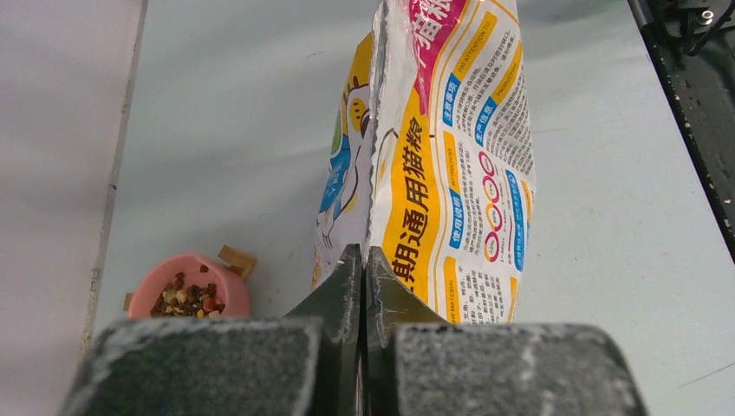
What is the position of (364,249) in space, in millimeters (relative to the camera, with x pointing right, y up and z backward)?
(-2, -15, -138)

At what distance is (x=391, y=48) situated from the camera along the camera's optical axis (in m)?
0.175

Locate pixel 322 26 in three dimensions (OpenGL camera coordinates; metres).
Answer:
(-0.069, 0.265, -0.541)

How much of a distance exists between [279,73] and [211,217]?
22.5 centimetres

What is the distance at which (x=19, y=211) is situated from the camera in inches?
17.33

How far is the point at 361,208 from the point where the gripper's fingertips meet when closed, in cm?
1.9

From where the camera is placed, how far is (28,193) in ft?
1.480

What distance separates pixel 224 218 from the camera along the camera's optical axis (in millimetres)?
480

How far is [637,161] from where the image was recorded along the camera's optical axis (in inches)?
14.87

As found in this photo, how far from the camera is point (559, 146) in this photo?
402 millimetres

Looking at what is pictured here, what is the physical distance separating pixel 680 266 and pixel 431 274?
0.303 m

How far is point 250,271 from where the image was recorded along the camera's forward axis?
43.9cm

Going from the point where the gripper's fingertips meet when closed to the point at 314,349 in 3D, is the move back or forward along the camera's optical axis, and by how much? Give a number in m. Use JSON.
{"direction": "back", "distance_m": 0.113}

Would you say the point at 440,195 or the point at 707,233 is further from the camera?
the point at 707,233

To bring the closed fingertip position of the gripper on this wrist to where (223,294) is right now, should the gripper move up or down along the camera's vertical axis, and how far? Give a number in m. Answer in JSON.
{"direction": "down", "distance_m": 0.077}

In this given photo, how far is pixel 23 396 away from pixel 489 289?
1.736 ft

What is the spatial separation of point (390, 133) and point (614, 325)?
0.308m

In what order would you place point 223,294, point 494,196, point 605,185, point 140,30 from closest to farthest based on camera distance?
point 494,196
point 605,185
point 223,294
point 140,30

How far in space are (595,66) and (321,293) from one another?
0.459 meters

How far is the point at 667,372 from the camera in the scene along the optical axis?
31.8 cm

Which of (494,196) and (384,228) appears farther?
(494,196)

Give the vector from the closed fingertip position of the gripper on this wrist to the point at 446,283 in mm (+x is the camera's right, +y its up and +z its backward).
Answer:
(40, -19, -38)

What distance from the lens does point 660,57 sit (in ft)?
1.319

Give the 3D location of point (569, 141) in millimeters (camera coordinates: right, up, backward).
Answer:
(215, 72, -401)

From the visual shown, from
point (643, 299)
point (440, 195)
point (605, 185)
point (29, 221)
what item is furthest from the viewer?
point (29, 221)

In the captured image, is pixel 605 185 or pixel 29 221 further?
pixel 29 221

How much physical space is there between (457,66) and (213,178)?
0.387 m
